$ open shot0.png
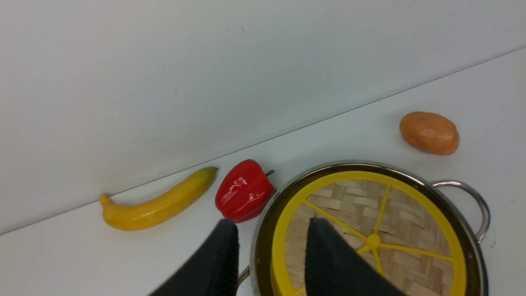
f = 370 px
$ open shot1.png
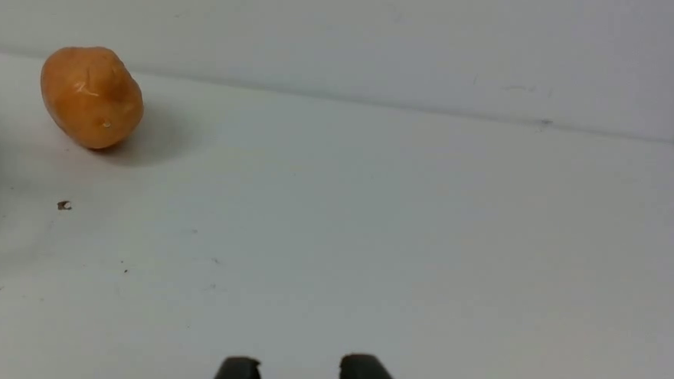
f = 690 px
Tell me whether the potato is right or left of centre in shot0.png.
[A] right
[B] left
A
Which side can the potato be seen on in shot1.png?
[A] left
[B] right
A
